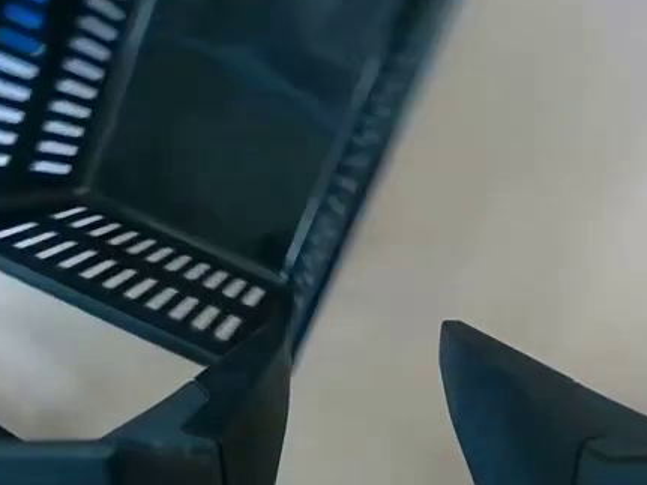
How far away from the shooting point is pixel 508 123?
6.69 inches

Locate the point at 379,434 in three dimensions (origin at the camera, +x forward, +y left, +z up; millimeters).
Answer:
(187, -22, -75)

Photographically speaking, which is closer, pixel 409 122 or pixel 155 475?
pixel 155 475

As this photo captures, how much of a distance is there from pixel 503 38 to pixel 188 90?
0.372ft

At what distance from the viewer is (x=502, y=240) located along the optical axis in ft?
0.57

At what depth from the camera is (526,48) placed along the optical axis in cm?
16.6

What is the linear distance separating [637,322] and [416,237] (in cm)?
8.5

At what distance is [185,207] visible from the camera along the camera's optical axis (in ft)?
0.61

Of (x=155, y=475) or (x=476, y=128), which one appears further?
(x=476, y=128)

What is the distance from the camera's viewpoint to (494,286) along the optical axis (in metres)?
0.18

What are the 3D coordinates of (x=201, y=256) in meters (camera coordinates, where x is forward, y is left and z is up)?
(0.184, 0.046, -0.005)

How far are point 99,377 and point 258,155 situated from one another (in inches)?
4.42

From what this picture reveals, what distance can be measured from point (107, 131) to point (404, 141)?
0.368ft

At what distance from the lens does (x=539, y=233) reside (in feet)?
0.57

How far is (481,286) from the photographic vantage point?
0.581ft

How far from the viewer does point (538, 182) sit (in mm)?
171

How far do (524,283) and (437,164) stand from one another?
5.3 centimetres

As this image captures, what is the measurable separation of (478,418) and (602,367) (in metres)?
0.12

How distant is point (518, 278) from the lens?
175mm

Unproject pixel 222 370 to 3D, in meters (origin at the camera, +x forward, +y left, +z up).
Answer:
(0.078, 0.016, -0.021)
